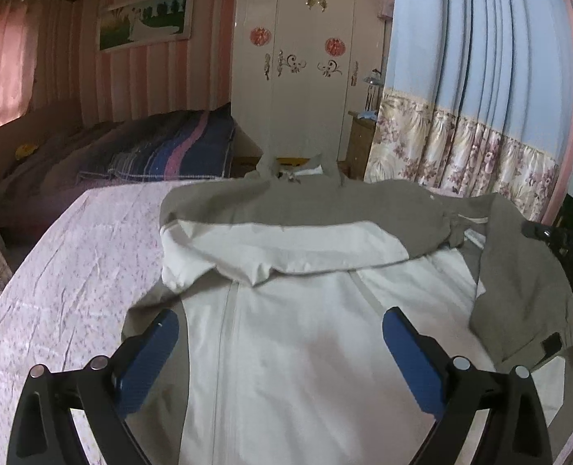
Point to a pink floral bed.
Answer:
(73, 265)
